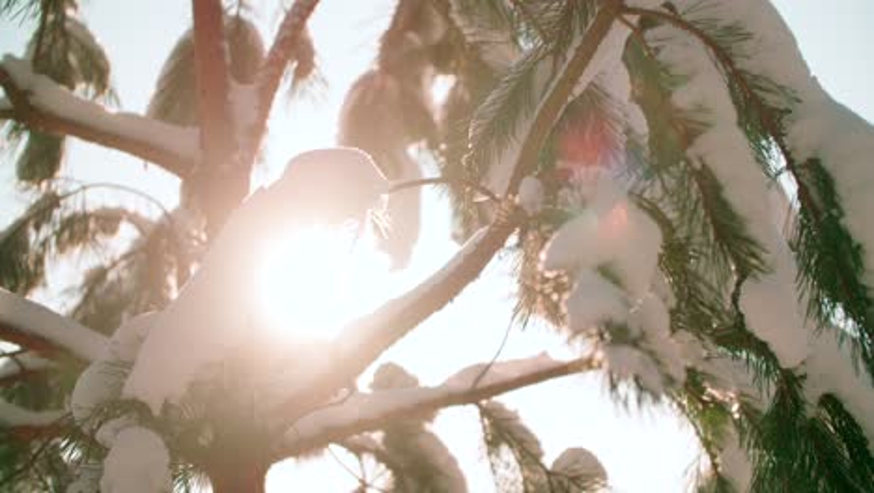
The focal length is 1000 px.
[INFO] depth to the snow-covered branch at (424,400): 169 cm
